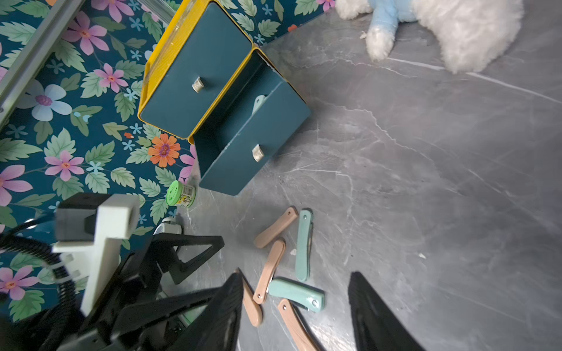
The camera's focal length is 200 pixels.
The lateral shift required before the jaws line up with the teal knife @ (x=309, y=297) is 1.0 inches right.
Along where the gripper points, the separation between its tips and the bottom drawer @ (x=223, y=162) is 7.5 inches.
Along where the gripper points, the separation between its tips and the teddy @ (x=475, y=27) is 7.7 inches.
Per the wrist feed, pointing the jaws at the teddy @ (x=475, y=27) needs a move up.
Measured in the wrist cam image, the teal knife @ (x=309, y=297)'s vertical distance from the end effector's aim line is 7.2 inches down.
